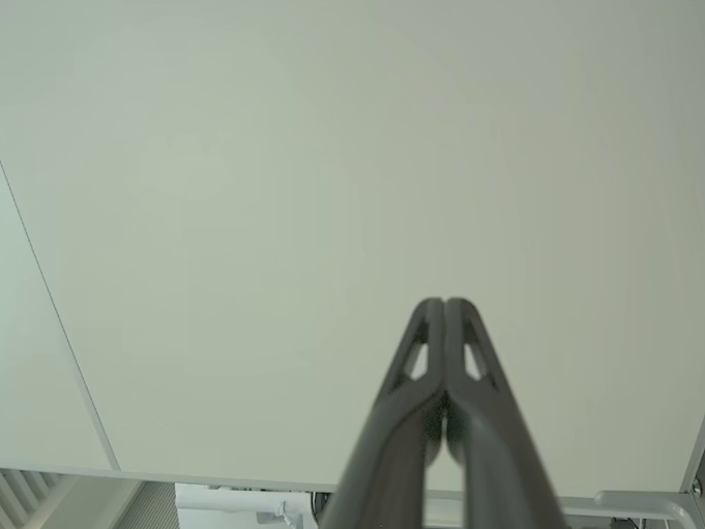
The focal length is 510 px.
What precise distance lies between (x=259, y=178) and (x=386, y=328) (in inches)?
12.15

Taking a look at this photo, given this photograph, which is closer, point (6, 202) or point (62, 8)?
point (62, 8)

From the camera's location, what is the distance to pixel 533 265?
2.469 ft

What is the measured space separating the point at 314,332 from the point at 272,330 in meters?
0.071

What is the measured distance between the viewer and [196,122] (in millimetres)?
762

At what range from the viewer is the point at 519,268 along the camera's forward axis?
759mm

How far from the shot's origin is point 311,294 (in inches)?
33.60

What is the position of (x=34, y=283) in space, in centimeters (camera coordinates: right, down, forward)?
(-52.7, 3.3, 95.1)

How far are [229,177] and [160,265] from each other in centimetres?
20.3

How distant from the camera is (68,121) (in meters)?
0.798

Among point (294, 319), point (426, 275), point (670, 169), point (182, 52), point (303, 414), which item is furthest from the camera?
point (303, 414)

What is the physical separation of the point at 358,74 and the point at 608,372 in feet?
2.044

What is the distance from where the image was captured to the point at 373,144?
724 millimetres

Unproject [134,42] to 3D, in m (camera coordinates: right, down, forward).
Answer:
(-0.280, -0.288, 0.729)

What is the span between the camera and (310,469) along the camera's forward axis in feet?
3.419

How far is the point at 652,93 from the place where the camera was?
61.3 cm

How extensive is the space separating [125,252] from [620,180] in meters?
0.767

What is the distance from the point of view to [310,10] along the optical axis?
666 mm

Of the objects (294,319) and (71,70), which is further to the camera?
(294,319)

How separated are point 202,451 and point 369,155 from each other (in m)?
0.709

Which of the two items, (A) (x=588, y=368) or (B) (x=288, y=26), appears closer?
(B) (x=288, y=26)

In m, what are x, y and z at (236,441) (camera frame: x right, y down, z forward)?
(-0.226, 0.350, 1.043)

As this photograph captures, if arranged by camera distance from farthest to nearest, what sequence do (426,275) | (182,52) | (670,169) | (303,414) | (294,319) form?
1. (303,414)
2. (294,319)
3. (426,275)
4. (182,52)
5. (670,169)
